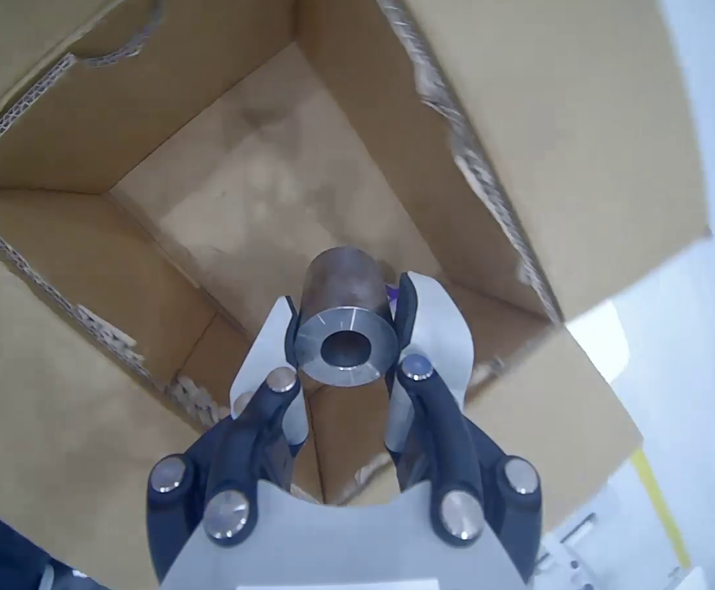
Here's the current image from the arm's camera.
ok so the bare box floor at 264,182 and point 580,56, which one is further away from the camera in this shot the bare box floor at 264,182
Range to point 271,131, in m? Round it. 0.29 meters
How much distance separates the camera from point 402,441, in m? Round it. 0.10 meters
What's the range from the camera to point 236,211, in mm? 305 millimeters
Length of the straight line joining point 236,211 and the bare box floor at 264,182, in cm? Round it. 4 centimeters
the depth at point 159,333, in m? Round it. 0.23 meters
